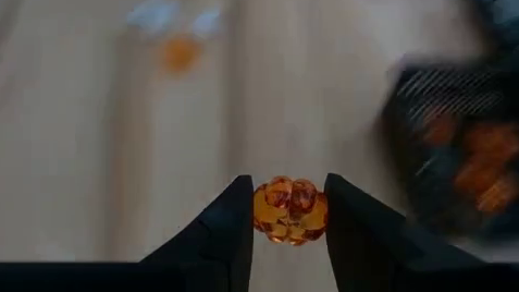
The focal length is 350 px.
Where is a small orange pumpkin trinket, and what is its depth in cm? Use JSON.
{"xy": [288, 210], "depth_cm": 10.9}
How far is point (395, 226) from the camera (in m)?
0.071
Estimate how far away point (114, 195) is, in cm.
18.5
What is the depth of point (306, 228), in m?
0.110
